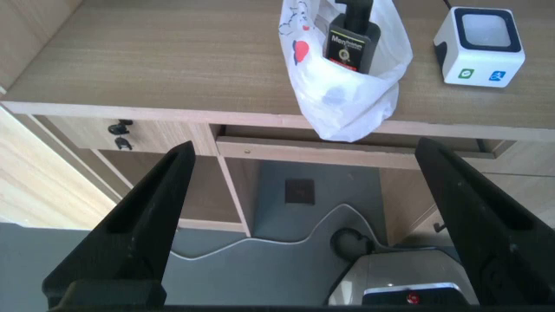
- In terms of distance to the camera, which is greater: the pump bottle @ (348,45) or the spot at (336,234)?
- Probably the spot at (336,234).
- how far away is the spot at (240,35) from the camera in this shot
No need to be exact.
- 51 centimetres, roughly.
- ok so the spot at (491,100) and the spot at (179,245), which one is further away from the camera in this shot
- The spot at (179,245) is further away.
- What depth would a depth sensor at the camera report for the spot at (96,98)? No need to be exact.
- Close to 44 centimetres.
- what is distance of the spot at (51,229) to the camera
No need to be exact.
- The depth is 106 centimetres.
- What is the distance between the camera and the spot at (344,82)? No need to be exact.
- Close to 32 centimetres.
